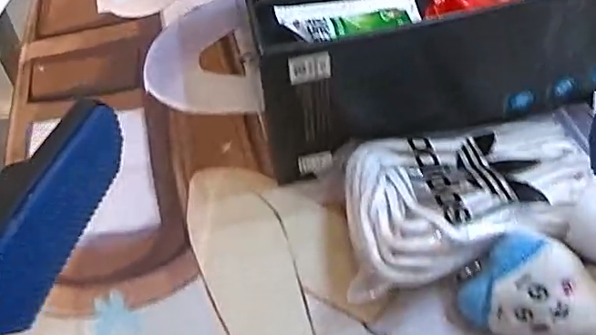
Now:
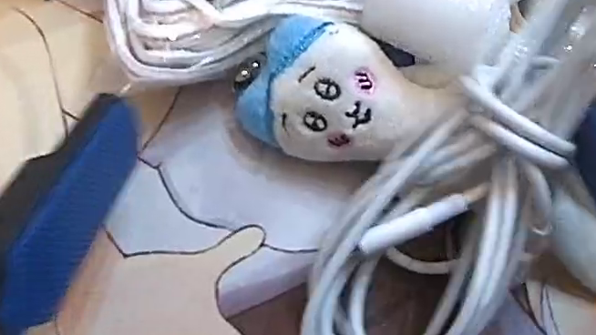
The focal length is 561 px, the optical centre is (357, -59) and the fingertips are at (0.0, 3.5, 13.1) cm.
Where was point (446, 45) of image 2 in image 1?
out of view
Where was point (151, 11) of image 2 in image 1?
[401, 227]
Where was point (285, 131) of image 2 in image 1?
[498, 319]
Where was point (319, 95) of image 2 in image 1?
[530, 296]
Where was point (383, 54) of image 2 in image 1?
[580, 263]
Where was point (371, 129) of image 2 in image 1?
[567, 323]
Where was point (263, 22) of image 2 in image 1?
[491, 237]
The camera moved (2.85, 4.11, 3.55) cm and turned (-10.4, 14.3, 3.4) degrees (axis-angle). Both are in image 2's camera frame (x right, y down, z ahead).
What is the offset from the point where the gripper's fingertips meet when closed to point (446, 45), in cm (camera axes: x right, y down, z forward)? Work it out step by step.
Match in image 1: out of view, so can't triangulate
Depth ≈ 13.0 cm
Right of the camera = (x - centre x) · depth / focal length = (446 - 357) · 13.0 / 561 = 2.1 cm
Down from the camera = (y - centre y) · depth / focal length = (45 - (-59)) · 13.0 / 561 = 2.4 cm
Offset = (right, down, depth) - fingertips = (2.1, 2.4, 13.0) - (0.0, 3.5, 13.1) = (2.1, -1.1, -0.1) cm
Between the fingers? maybe
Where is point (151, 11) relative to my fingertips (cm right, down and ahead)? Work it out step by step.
Match in image 1: (401, 227)
Lens distortion: too large to triangulate
Depth ≈ 13.3 cm
Right of the camera ≈ -5.1 cm
Down from the camera ≈ 1.8 cm
Offset = (right, down, depth) - fingertips = (-5.1, 1.8, 13.3) - (0.0, 3.5, 13.1) = (-5.1, -1.7, 0.2) cm
Between the fingers? no
